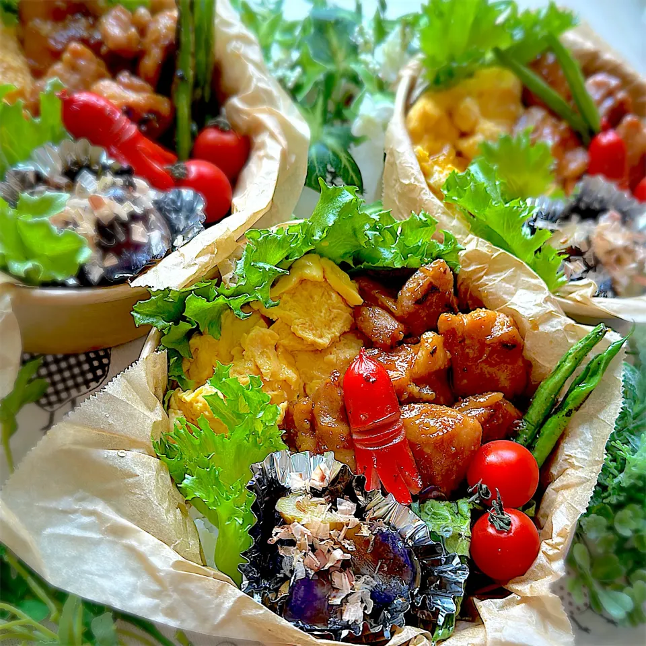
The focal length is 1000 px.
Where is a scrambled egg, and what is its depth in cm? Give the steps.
Position in the image: (279, 341)
Edge pixels: (169, 412), (357, 290)
Span in pixels = sqrt((357 - 169)^2 + (412 - 290)^2) = 224 px
Real span ≈ 8.0 cm
Depth = focal length * real span / span in pixels = 1000 * 8.0 / 224 = 35.7 cm
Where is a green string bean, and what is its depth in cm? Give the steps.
Position in the image: (573, 401)
Edge pixels: (534, 456), (631, 331)
Span in pixels = sqrt((631 - 534)^2 + (456 - 331)^2) = 158 px
Real span ≈ 5.6 cm
Depth = focal length * real span / span in pixels = 1000 * 5.6 / 158 = 35.4 cm
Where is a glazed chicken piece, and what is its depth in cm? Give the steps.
Position in the image: (323, 423)
Edge pixels: (317, 387), (339, 461)
Span in pixels = sqrt((339 - 317)^2 + (461 - 387)^2) = 77 px
Real span ≈ 2.6 cm
Depth = focal length * real span / span in pixels = 1000 * 2.6 / 77 = 33.8 cm
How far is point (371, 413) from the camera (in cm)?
32.7
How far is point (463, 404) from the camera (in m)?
0.355
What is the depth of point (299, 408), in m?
0.343
